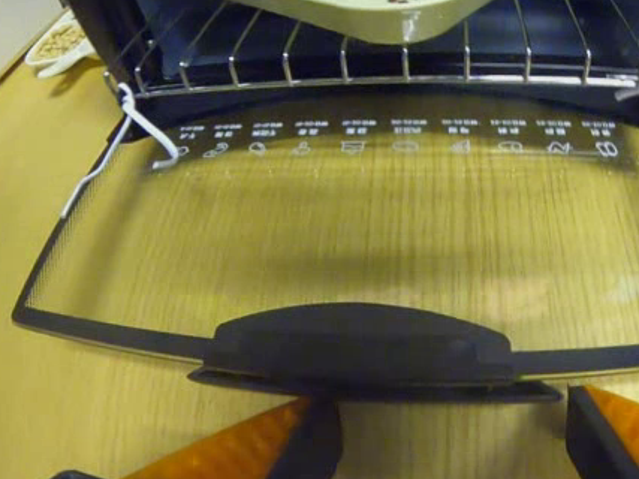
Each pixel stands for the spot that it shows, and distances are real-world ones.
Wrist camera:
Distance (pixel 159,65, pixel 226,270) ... 13.3 cm
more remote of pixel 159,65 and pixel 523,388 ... Pixel 159,65
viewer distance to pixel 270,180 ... 22.4 cm
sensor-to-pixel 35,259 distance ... 23.9 cm
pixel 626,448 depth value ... 9.2 cm
